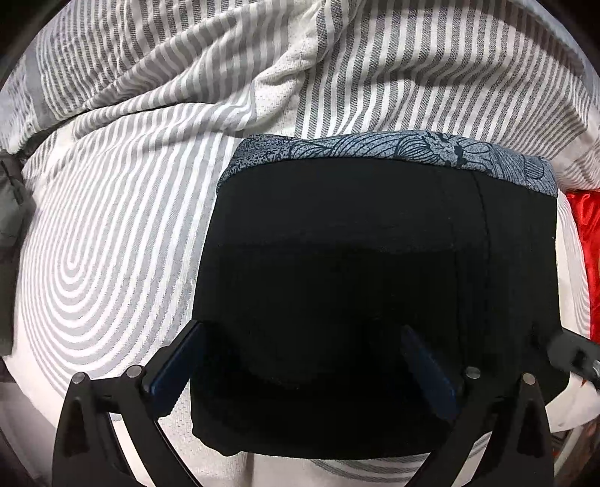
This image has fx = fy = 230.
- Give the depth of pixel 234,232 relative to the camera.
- Somewhere near 11.5 cm.
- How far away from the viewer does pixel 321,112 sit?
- Pixel 321,112 sits about 19.8 cm away.
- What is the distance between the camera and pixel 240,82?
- Looks like 17.6 cm.
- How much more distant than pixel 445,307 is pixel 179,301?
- Roughly 5.8 cm farther from the camera.
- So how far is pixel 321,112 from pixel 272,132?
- Roughly 5.3 cm.
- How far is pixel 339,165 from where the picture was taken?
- 11.0 cm, roughly.
